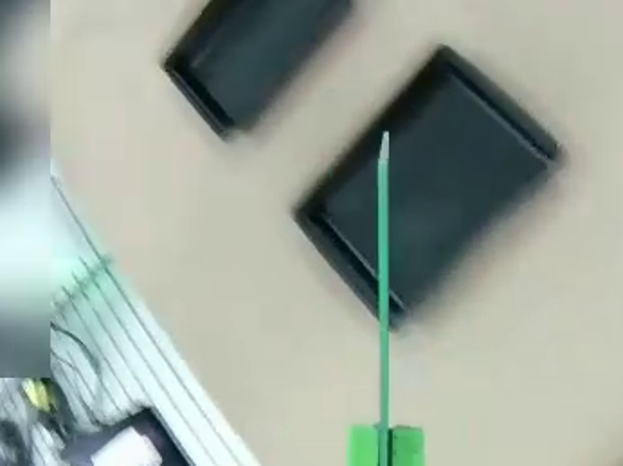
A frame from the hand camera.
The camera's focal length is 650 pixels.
Question: Estimate the camera's range to the surface at (598, 161). (Unit: inches) Tell me briefly.
Answer: The surface at (598, 161) is at a depth of 17.5 in.

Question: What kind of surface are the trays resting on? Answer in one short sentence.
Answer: They are resting on a plain beige surface.

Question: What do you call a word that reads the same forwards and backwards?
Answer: A palindrome

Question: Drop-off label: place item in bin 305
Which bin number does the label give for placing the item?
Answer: Bin 305

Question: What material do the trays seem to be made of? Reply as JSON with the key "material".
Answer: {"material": "plastic"}

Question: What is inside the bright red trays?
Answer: Nothing; the trays are black and empty.

